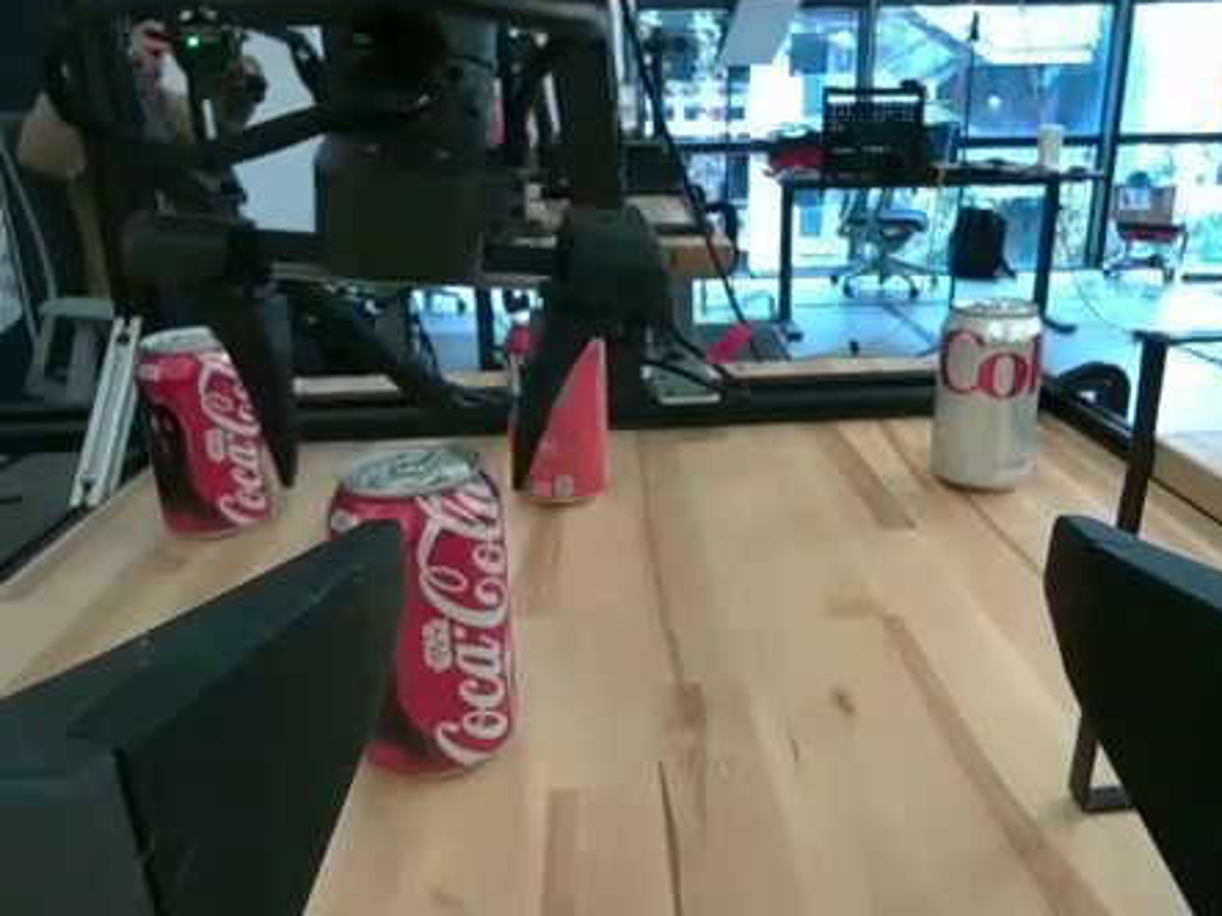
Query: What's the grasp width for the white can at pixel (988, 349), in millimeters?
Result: I'd estimate 65 millimeters.
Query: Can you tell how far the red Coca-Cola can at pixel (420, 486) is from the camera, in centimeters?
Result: I'd estimate 33.1 centimeters.
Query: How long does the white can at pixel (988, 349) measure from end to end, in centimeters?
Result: My estimate is 12.8 centimeters.
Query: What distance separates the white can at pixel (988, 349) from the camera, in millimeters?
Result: Roughly 594 millimeters.
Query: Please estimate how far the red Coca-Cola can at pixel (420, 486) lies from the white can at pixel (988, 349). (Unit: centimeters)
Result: Roughly 41.0 centimeters.
